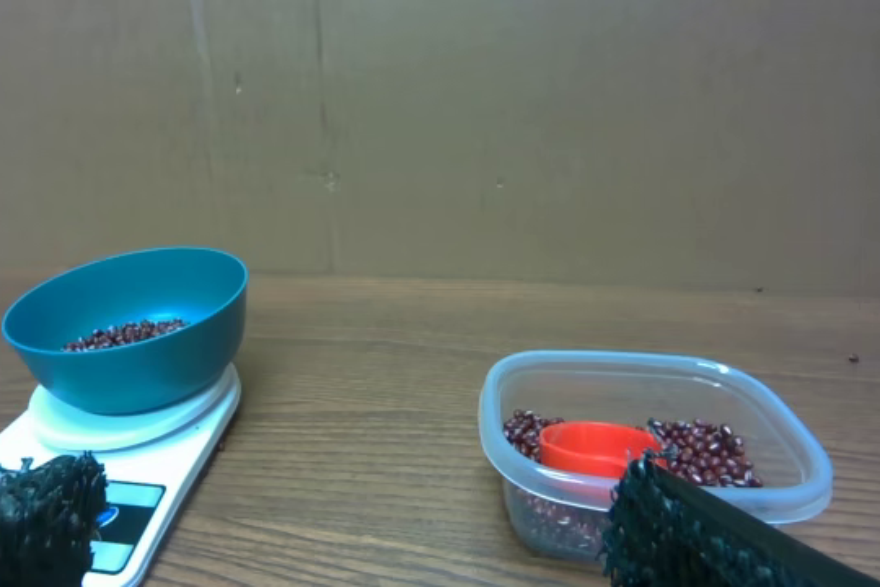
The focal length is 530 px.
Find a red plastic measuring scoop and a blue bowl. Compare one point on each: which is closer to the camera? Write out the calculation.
Red plastic measuring scoop: at (585, 447), depth: about 30.6 cm
Blue bowl: at (183, 282), depth: about 46.0 cm
Comparison: 30.6 < 46.0
Answer: red plastic measuring scoop
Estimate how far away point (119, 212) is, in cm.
68.6
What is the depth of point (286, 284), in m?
0.637
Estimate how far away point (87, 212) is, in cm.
69.6
